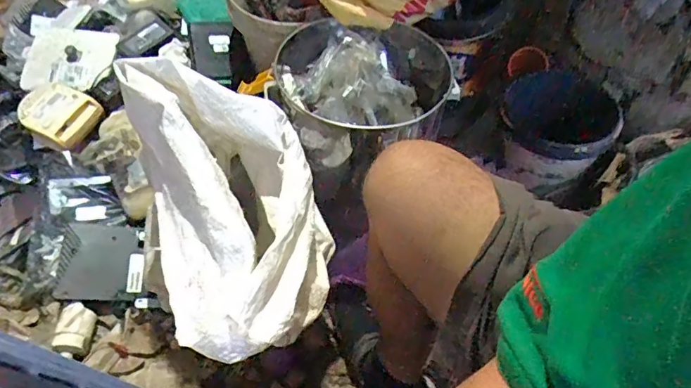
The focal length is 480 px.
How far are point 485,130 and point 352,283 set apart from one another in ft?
1.53

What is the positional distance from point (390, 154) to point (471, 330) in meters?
0.20

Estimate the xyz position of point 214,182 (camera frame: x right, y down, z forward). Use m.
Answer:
(-0.150, -0.013, 0.550)

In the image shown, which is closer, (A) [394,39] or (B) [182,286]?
(B) [182,286]

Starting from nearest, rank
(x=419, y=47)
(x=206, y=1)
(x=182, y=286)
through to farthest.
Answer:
(x=182, y=286) → (x=419, y=47) → (x=206, y=1)

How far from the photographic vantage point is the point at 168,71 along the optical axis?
2.019 feet

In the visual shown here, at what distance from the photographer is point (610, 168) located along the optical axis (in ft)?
2.98

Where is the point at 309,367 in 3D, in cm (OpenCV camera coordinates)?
(-6.6, 31.8, 87.5)

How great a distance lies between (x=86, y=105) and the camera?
3.302ft

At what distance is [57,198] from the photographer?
94.3cm

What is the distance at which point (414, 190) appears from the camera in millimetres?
481

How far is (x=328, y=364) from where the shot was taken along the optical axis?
87.7 centimetres

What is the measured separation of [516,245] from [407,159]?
0.448ft

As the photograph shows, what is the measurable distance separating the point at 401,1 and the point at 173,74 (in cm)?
41.6

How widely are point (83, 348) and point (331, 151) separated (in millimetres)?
566

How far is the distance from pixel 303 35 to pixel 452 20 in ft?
1.02

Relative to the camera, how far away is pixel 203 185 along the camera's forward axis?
546mm

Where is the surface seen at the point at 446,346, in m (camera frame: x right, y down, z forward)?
(0.106, 0.161, 0.502)

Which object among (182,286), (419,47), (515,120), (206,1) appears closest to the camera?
(182,286)

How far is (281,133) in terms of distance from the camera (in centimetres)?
66.0

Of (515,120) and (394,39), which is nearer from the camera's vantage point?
(394,39)

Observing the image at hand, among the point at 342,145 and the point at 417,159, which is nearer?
the point at 417,159

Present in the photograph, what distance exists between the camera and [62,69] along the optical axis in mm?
1064
